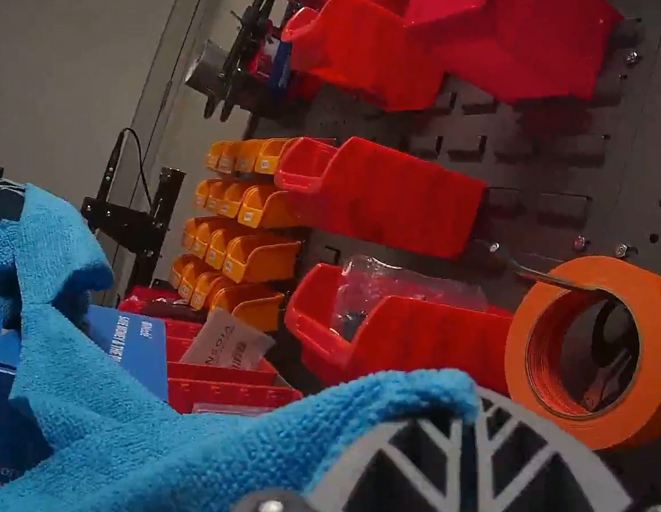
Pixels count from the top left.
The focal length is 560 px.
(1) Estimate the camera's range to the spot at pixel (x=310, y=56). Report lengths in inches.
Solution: About 22.4 in.
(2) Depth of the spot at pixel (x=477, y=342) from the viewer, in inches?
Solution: About 14.4 in.
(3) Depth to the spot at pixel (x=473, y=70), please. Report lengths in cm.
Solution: About 43.9 cm.
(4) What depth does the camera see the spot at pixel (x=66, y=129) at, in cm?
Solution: About 247.3 cm.
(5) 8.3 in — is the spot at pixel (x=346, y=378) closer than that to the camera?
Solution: No.
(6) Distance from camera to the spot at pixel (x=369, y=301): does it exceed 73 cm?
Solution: No.
